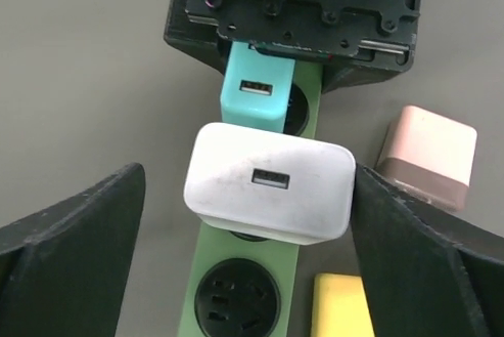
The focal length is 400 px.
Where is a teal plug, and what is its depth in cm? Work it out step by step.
Position in the image: (256, 102)
Edge pixels: (224, 80), (289, 93)
Span in pixels = sqrt((289 - 224)^2 + (93 - 80)^2) = 66 px
Physical span ≈ 2.6 cm
Depth = focal length * physical span / span in pixels = 400 * 2.6 / 66 = 15.8 cm
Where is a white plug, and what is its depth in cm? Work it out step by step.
Position in the image: (269, 181)
Edge pixels: (189, 169), (351, 201)
Span in pixels = sqrt((351 - 189)^2 + (201 - 169)^2) = 165 px
Physical span ≈ 5.2 cm
Depth = focal length * physical span / span in pixels = 400 * 5.2 / 165 = 12.6 cm
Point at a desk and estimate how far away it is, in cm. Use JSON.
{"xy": [60, 94], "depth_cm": 23.2}
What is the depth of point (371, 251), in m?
0.117
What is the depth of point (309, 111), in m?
0.199
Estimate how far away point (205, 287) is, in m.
0.167
